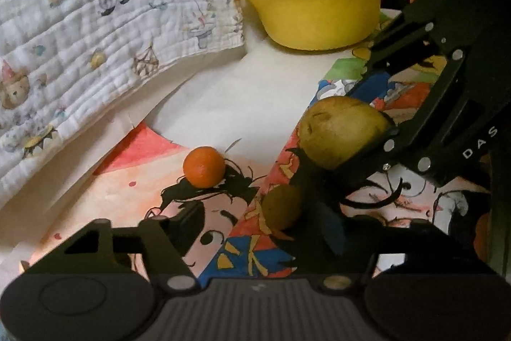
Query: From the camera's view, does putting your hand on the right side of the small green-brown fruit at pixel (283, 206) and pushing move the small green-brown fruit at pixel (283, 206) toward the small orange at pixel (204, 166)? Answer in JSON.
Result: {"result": "yes"}
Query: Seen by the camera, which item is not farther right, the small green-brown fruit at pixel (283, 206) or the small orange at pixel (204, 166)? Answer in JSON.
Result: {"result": "the small orange"}
